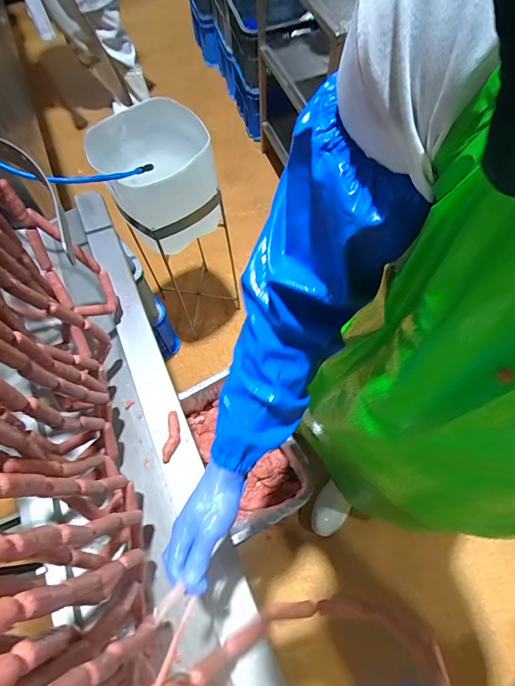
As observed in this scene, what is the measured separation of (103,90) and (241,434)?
98.37 inches

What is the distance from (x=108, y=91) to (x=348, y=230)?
2.469 metres

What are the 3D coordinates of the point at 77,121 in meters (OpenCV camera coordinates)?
(-1.039, -1.281, 2.267)

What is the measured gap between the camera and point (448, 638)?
1142mm

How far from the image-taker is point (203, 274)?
5.503ft

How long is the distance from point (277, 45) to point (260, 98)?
28.0 centimetres

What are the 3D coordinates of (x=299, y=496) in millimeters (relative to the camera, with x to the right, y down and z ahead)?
(93, 336, 862)

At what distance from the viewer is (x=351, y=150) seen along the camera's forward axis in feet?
0.830

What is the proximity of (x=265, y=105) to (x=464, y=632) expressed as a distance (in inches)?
84.61

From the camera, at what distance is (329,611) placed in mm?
622

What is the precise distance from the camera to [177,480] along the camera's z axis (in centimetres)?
73.3

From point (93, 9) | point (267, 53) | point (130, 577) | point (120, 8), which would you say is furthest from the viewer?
point (120, 8)

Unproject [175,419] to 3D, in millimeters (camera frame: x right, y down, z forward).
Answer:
(-160, 148, 764)

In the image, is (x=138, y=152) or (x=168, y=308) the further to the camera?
(x=168, y=308)

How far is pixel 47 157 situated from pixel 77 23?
23.63 inches

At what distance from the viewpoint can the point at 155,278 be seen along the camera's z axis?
5.302ft

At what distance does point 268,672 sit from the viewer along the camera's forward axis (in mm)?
588

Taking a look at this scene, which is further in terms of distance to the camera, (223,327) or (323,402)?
(223,327)

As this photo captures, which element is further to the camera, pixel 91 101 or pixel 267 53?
pixel 91 101

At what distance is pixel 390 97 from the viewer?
20.5cm

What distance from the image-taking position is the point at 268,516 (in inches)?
33.23

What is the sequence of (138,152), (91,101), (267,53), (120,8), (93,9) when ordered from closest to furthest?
1. (138,152)
2. (267,53)
3. (93,9)
4. (120,8)
5. (91,101)

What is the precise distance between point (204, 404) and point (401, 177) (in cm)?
88.0
